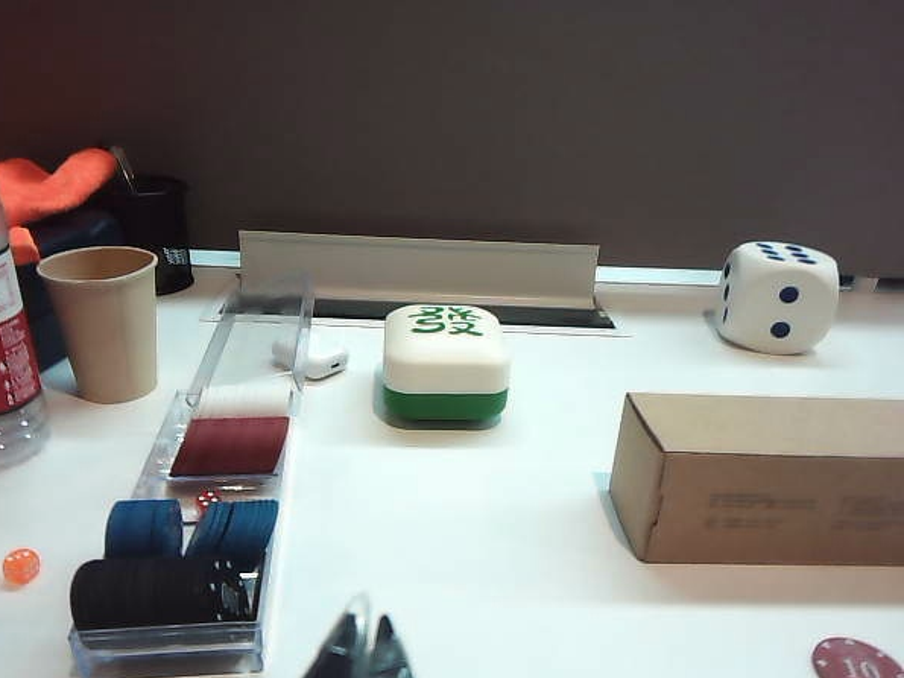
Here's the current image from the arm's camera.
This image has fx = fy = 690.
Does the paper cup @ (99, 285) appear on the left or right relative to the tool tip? Left
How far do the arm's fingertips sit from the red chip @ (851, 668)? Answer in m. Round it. 0.30 m
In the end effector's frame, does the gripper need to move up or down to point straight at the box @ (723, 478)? Down
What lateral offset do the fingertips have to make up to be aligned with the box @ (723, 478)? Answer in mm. Right 151 mm
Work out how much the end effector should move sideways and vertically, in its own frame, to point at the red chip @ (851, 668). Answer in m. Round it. Right 0.19 m, down 0.18 m
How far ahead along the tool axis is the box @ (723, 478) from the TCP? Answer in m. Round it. 0.21 m
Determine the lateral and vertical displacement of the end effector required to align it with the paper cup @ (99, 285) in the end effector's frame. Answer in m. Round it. Left 0.20 m, down 0.09 m
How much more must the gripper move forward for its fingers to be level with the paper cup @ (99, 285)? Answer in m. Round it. 0.34 m
